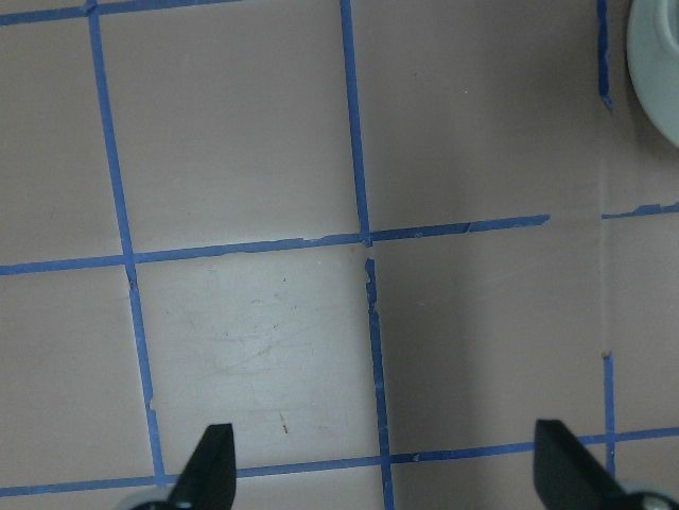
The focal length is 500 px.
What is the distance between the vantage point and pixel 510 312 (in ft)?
1.659

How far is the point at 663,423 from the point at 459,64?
1.405 ft

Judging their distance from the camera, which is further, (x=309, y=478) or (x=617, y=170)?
(x=309, y=478)

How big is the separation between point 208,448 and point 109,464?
19.00 inches

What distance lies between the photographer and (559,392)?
0.518 metres

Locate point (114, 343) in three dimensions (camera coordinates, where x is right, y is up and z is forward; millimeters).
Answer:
(-238, -92, 504)

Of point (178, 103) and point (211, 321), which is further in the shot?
point (211, 321)

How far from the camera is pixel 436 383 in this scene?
515 mm

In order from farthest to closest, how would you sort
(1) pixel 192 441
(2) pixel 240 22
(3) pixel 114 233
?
(1) pixel 192 441 > (3) pixel 114 233 > (2) pixel 240 22

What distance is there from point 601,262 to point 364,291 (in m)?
0.240

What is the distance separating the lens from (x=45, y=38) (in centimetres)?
45.7

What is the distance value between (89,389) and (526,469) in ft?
1.531

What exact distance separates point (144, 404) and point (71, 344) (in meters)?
0.095

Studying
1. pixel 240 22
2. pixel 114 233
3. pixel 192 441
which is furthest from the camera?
pixel 192 441

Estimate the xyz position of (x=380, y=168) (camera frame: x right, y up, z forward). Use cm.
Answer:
(3.1, 8.2, 48.1)

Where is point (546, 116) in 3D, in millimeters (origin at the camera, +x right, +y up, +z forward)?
(190, 131, 476)

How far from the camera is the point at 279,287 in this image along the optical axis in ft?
1.634

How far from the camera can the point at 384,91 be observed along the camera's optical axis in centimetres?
47.0

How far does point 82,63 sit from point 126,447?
386 millimetres

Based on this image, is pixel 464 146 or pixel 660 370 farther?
pixel 660 370

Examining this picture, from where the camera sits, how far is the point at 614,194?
0.489 metres

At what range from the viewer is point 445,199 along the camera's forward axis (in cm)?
48.7

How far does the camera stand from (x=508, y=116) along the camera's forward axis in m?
0.476
